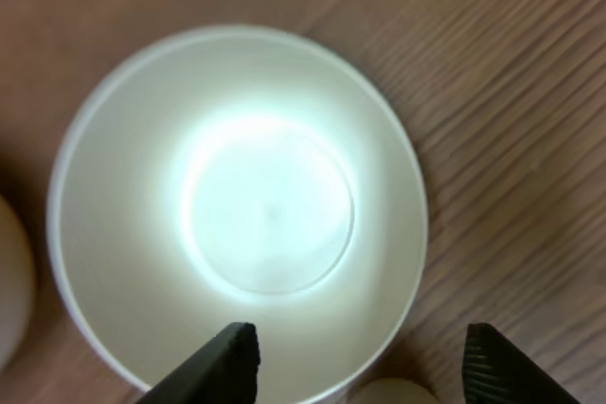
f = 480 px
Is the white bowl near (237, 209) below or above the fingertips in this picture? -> above
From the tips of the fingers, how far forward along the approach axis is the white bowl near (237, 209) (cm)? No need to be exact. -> 16
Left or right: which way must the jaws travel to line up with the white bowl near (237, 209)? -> left
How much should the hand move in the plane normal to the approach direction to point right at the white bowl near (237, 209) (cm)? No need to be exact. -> left 7, then down 6
